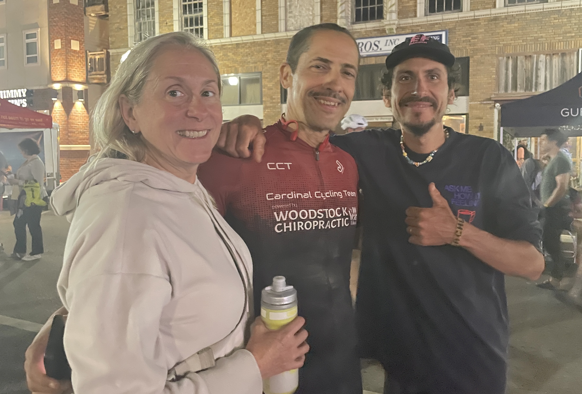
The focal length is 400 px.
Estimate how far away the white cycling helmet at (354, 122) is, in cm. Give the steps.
Opposite edges: (340, 124), (367, 120)
Actual size ≈ 34.1 cm
Apparent size = √((367 − 340)² + (124 − 120)²) = 27 px
Depth = focal length × actual size ÷ apparent size = 400 × 34.1 ÷ 27 = 505.2 cm
